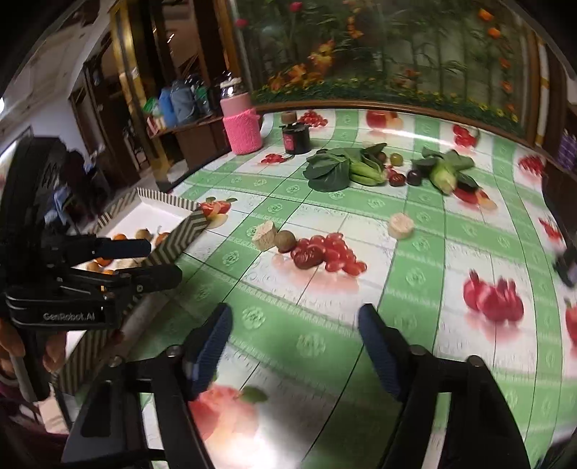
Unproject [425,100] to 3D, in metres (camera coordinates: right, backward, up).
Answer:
(0.686, -0.820, 0.772)

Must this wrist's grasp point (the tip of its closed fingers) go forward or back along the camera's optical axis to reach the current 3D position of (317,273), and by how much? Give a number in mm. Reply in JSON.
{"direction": "forward", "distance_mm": 87}

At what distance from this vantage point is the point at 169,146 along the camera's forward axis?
1747 mm

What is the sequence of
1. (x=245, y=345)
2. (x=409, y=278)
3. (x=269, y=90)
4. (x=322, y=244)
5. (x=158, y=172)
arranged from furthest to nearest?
1. (x=158, y=172)
2. (x=269, y=90)
3. (x=322, y=244)
4. (x=409, y=278)
5. (x=245, y=345)

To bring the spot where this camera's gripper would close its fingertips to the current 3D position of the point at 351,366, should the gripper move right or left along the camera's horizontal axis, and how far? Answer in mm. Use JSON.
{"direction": "right", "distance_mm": 42}

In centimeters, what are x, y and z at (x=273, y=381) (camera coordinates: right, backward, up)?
(-1.6, -14.8, -10.2)

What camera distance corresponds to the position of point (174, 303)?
212 millimetres

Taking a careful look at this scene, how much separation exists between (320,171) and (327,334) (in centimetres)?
25.5

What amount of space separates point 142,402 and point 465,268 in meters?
0.352

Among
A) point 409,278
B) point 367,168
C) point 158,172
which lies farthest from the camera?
point 158,172

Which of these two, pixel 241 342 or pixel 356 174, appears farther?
pixel 356 174

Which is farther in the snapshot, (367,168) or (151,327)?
(367,168)

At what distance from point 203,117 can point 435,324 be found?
1749 mm

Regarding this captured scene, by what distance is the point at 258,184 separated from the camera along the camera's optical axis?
363mm

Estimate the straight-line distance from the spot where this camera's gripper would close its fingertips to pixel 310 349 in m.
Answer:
0.058

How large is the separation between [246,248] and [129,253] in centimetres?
13.4

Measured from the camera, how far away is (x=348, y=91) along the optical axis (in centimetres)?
99.5

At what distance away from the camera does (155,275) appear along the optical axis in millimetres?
129

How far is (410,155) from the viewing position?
0.386 meters

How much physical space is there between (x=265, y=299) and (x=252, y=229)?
10.8 centimetres

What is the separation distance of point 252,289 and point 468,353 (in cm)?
21.4

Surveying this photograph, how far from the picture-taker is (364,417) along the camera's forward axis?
118mm

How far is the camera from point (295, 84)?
1059 millimetres

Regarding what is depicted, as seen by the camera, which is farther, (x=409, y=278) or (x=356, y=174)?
(x=356, y=174)

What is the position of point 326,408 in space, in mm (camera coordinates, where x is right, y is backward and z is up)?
(23, -128, -115)

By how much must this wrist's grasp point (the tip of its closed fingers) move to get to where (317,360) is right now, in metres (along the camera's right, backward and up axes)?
(0.017, -0.027, -0.051)

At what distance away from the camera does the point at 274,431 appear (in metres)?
0.118
